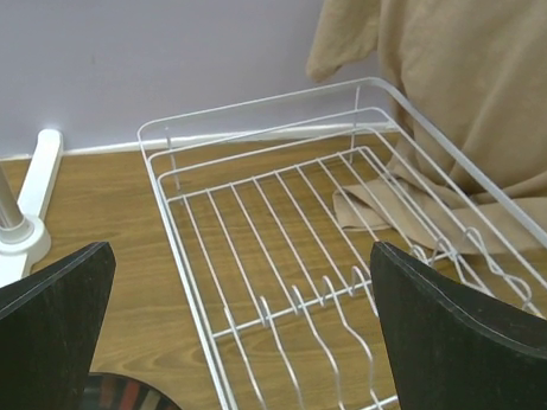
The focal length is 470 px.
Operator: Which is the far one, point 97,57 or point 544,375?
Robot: point 97,57
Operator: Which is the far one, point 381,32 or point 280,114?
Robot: point 280,114
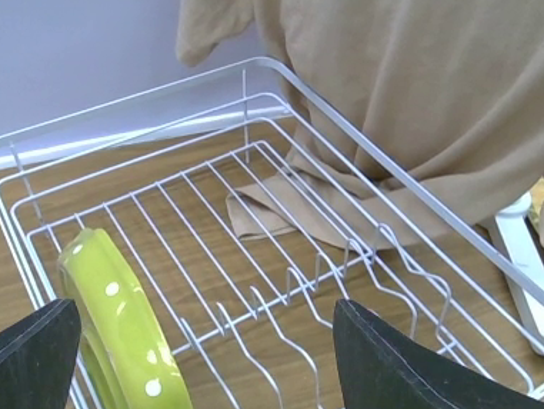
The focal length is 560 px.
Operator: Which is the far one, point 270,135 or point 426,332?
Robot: point 270,135
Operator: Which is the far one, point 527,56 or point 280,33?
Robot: point 280,33
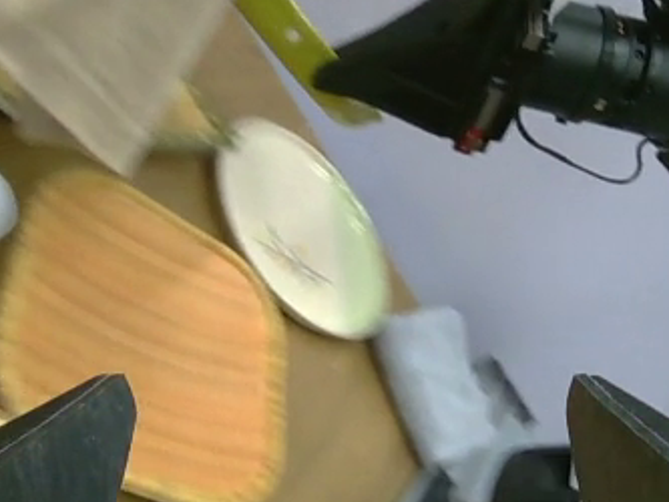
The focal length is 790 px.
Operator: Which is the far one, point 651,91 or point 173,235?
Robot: point 173,235
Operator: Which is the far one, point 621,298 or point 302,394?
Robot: point 621,298
